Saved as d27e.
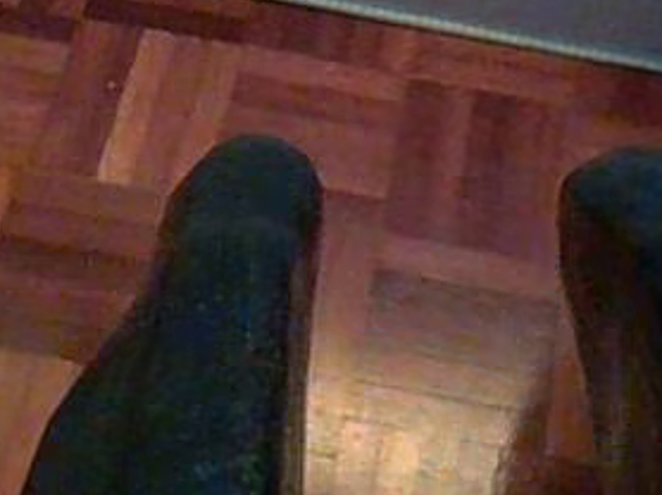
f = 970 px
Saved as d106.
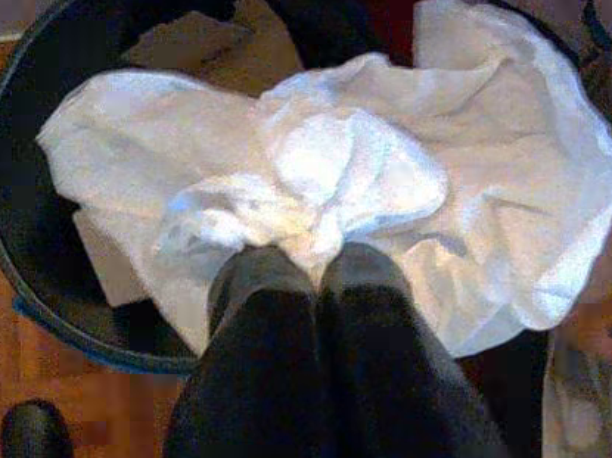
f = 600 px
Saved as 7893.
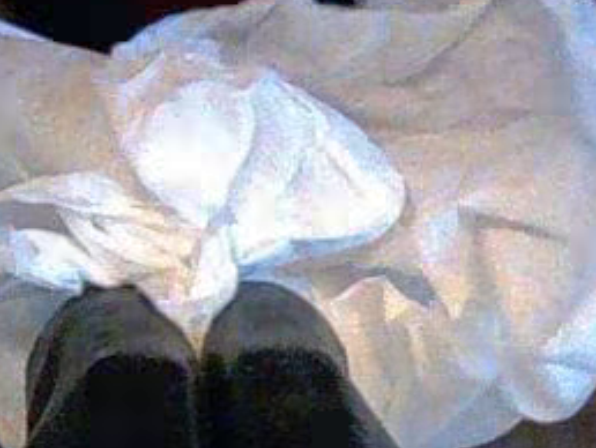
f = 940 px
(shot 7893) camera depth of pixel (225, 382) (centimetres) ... 7.3
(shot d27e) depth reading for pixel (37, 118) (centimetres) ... 66.0
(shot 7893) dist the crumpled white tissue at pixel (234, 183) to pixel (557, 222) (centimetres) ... 4.6
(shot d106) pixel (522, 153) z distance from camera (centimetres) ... 13.1
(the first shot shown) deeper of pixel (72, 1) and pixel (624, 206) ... pixel (72, 1)
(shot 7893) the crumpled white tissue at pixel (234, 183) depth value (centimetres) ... 9.8
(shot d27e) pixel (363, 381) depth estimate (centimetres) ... 60.7
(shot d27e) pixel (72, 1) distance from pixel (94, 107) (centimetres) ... 9.0
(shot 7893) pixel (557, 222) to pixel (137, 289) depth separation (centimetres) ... 3.4
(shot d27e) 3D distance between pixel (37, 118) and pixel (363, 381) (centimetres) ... 28.4
